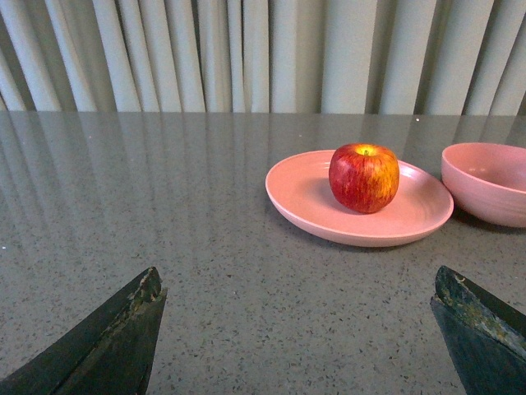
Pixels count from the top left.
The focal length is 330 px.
Q: Measured side to side, is the apple larger than 10cm? Answer yes or no.
A: No.
Q: What's the z-distance of the apple from the camera?
A: 31.0cm.
